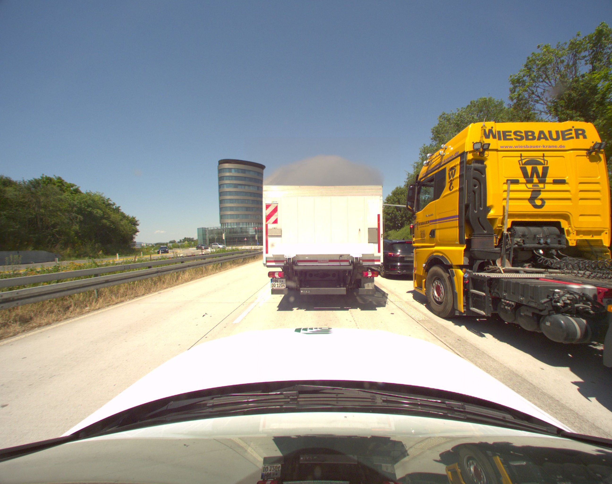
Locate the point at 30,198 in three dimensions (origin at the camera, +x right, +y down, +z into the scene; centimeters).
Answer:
(-2670, -399, 2184)

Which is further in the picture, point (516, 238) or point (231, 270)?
point (231, 270)

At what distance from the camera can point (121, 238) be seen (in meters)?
46.3

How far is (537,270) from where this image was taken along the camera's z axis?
3.77 metres

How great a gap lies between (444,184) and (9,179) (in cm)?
3681

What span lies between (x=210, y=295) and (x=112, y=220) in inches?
1542

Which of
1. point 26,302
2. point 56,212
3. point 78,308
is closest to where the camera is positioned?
point 26,302

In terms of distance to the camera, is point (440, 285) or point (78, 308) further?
point (78, 308)

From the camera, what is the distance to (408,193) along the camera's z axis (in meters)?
5.75

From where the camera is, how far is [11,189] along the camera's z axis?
21.4m

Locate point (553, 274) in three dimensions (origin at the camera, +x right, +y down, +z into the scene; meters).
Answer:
(3.59, 0.49, 3.38)

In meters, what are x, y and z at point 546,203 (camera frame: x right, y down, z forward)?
(4.08, -0.63, 3.95)

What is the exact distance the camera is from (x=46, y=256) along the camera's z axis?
21710 mm

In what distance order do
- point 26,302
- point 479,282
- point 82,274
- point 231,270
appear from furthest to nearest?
point 231,270
point 82,274
point 26,302
point 479,282

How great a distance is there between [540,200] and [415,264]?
2.60m

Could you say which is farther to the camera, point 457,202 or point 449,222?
point 449,222

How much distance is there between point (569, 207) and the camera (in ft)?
13.0

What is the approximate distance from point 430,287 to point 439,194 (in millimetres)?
1953

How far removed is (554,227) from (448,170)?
6.53ft

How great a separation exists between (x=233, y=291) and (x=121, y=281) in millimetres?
3128

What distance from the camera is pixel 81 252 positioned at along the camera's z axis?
89.8 ft

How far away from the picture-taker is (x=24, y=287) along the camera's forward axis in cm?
538

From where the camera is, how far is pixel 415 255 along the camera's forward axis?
5772 millimetres
